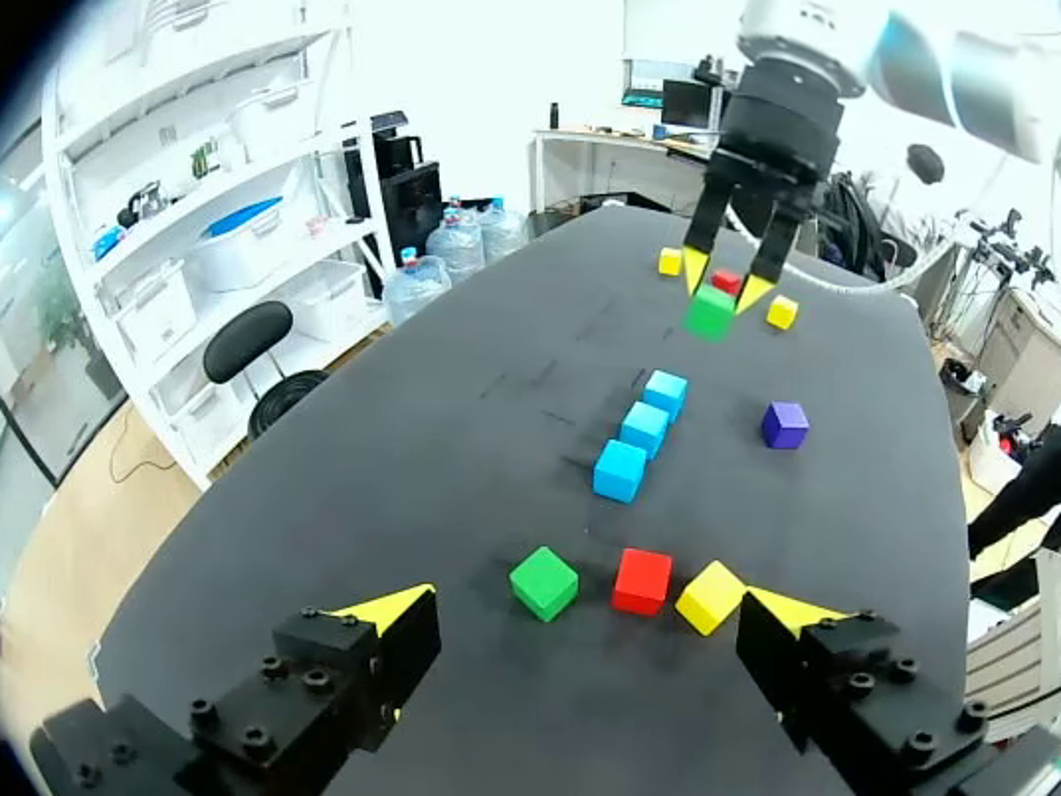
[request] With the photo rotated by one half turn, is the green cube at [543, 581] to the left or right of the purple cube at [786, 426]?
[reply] right
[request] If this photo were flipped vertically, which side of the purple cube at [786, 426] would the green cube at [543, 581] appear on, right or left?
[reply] left
